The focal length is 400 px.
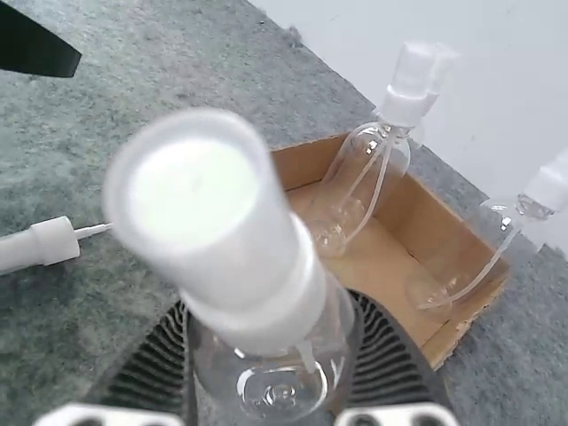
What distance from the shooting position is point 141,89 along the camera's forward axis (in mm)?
332

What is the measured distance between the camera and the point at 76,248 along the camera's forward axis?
214 mm

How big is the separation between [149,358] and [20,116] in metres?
0.252

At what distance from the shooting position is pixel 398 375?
8.9 centimetres

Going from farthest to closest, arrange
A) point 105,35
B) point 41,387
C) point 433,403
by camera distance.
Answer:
1. point 105,35
2. point 41,387
3. point 433,403

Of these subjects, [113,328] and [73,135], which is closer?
[113,328]

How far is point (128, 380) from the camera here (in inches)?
3.35

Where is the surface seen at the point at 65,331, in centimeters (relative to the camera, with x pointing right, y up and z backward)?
(-10.7, -5.5, -18.9)

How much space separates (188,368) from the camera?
93mm

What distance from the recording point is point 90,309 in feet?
0.655

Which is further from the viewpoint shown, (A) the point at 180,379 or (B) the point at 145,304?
(B) the point at 145,304

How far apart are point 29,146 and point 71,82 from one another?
0.076 metres

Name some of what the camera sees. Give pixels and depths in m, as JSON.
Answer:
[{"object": "capped bottle", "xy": [256, 373], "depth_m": 0.103}]

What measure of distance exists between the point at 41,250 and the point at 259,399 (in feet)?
0.514

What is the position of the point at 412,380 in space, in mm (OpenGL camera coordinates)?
(26, -36, -87)

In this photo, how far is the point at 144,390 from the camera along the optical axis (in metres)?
0.084

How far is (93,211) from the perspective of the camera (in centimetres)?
24.4

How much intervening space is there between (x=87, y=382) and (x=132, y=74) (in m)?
0.255
